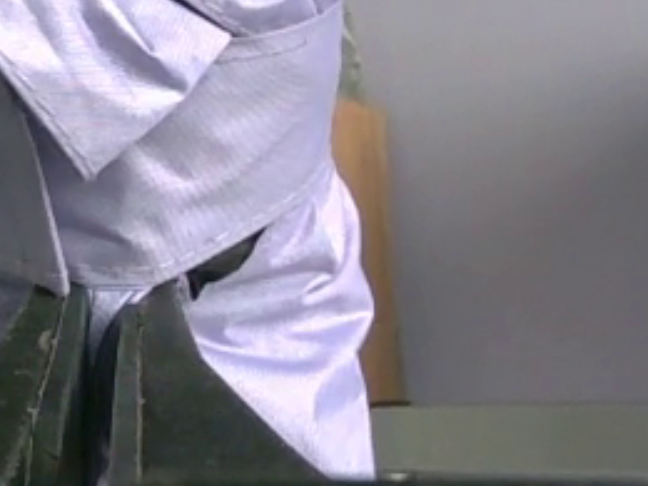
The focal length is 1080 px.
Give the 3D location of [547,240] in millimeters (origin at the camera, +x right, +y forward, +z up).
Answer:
(127, 662, 3)

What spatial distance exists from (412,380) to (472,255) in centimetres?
8.7

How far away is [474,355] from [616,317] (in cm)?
8.5

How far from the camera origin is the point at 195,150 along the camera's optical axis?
12.6cm

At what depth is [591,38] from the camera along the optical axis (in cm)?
64.2

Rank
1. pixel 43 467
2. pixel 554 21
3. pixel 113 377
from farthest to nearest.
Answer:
pixel 554 21
pixel 113 377
pixel 43 467

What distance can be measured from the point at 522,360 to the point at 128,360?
0.587 m

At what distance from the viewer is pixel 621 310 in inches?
25.60

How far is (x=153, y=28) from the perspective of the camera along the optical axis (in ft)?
0.363

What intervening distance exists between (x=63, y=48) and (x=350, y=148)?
1.776ft

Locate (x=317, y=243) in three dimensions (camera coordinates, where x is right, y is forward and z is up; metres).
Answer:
(-0.001, 0.157, 0.000)

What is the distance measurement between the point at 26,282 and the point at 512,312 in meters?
0.560

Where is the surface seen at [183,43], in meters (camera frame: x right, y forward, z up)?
(-0.015, 0.113, 0.021)

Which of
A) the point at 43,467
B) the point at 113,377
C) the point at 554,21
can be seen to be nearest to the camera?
the point at 43,467

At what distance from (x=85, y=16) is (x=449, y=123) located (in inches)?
22.88

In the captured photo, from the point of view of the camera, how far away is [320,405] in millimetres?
160

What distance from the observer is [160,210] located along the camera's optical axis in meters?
0.127

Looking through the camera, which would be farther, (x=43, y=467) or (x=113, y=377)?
(x=113, y=377)

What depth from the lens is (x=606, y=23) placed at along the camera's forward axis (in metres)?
0.638

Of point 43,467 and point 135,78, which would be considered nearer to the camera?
point 43,467

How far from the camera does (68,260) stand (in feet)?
0.412

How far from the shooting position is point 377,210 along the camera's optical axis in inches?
26.41
